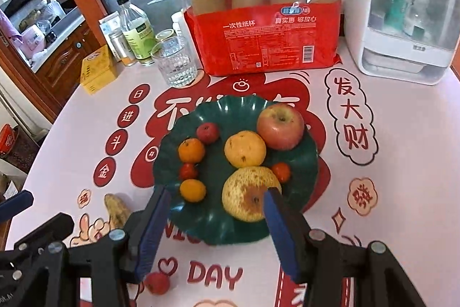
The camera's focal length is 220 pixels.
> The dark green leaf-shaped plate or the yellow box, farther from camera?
the yellow box
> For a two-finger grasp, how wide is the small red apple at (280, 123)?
6.2 cm
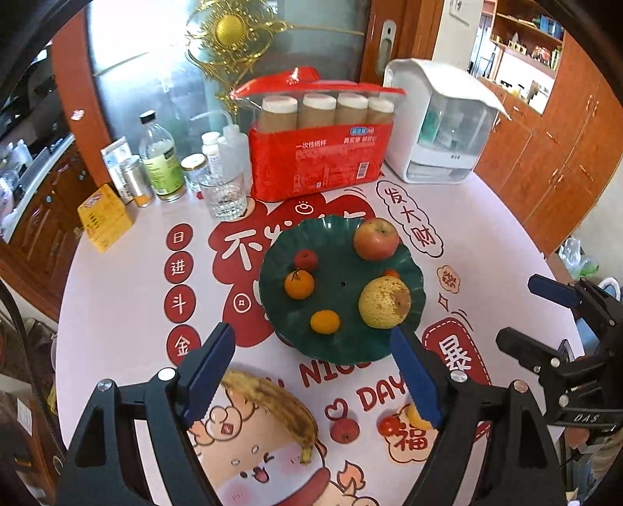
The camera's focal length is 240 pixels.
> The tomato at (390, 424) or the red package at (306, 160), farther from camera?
the red package
